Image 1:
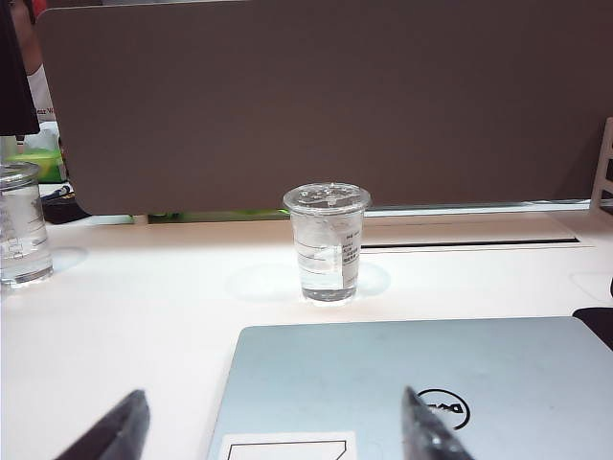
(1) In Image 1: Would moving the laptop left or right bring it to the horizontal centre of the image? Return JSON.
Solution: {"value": "left"}
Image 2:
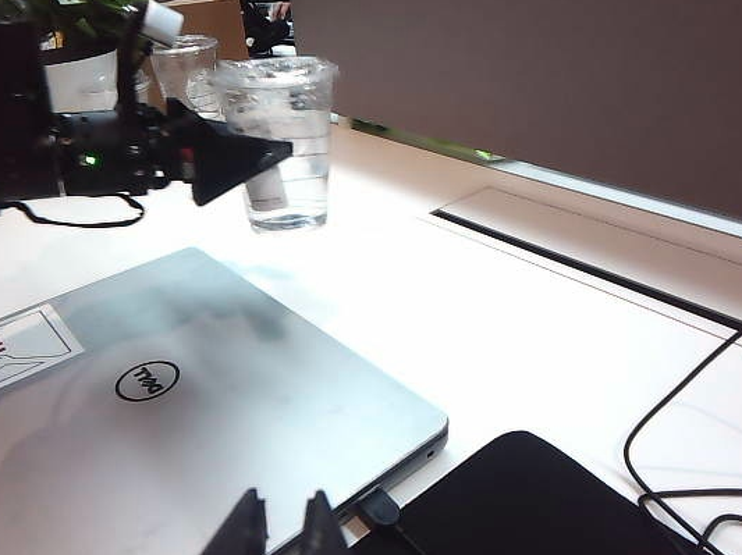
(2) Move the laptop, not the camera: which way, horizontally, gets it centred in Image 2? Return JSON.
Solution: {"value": "right"}
